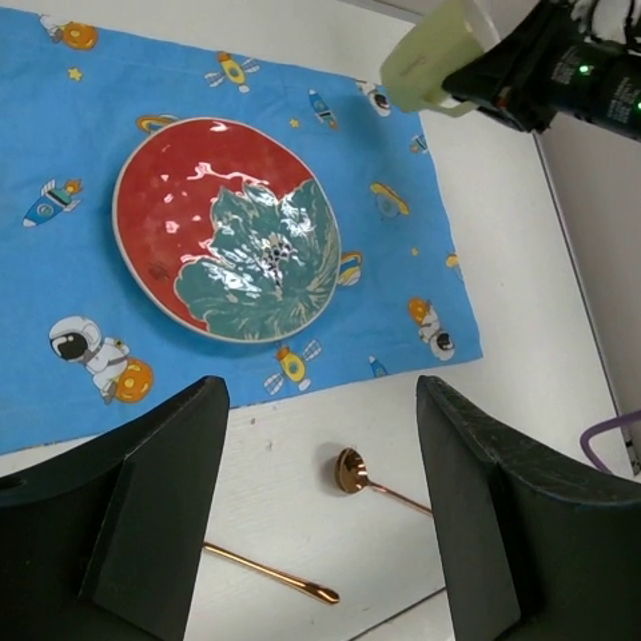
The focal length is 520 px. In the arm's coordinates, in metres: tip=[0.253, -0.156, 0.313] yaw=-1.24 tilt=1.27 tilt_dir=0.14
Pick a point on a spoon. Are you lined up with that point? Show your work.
Spoon: at (351, 470)
Spot straight below the gripper: (118, 459)
Error right in the picture ≈ 0.201 m
Error up in the picture ≈ -0.003 m
Picture right, in the arm's axes = (cos(yaw), sin(yaw)) = (cos(-1.24), sin(-1.24)) = (0.325, -0.946)
Picture up, in the arm's axes = (-sin(yaw), cos(yaw)) = (0.946, 0.325)
Move = error right × picture right + error up × picture up = 0.201 × (0.325, -0.946) + (-0.003) × (0.946, 0.325) = (0.062, -0.191) m
Target = tip + move = (0.253, -0.156) + (0.062, -0.191) = (0.315, -0.347) m
Length of the move = √(0.062² + (-0.191)²) = 0.201 m
Lined up (within 0.02 m)? 0.201 ≥ 0.02, so no
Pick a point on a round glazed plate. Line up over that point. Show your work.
Round glazed plate: at (223, 221)
Spot straight below the gripper: (118, 459)
Error right in the picture ≈ 0.063 m
Error up in the picture ≈ 0.214 m
Picture right, in the arm's axes = (cos(yaw), sin(yaw)) = (cos(-1.24), sin(-1.24)) = (0.325, -0.946)
Picture up, in the arm's axes = (-sin(yaw), cos(yaw)) = (0.946, 0.325)
Move = error right × picture right + error up × picture up = 0.063 × (0.325, -0.946) + 0.214 × (0.946, 0.325) = (0.223, 0.010) m
Target = tip + move = (0.253, -0.156) + (0.223, 0.010) = (0.476, -0.146) m
Length of the move = √(0.223² + 0.010²) = 0.223 m
Lined up before moving (within 0.02 m)? 0.223 ≥ 0.02, so no
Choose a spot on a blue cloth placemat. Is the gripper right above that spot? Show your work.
Blue cloth placemat: at (31, 107)
Spot straight below the gripper: (118, 459)
Error right in the picture ≈ -0.102 m
Error up in the picture ≈ 0.272 m
Picture right, in the arm's axes = (cos(yaw), sin(yaw)) = (cos(-1.24), sin(-1.24)) = (0.325, -0.946)
Picture up, in the arm's axes = (-sin(yaw), cos(yaw)) = (0.946, 0.325)
Move = error right × picture right + error up × picture up = -0.102 × (0.325, -0.946) + 0.272 × (0.946, 0.325) = (0.224, 0.185) m
Target = tip + move = (0.253, -0.156) + (0.224, 0.185) = (0.477, 0.029) m
Length of the move = √(0.224² + 0.185²) = 0.291 m
Lined up (within 0.02 m)? 0.291 ≥ 0.02, so no
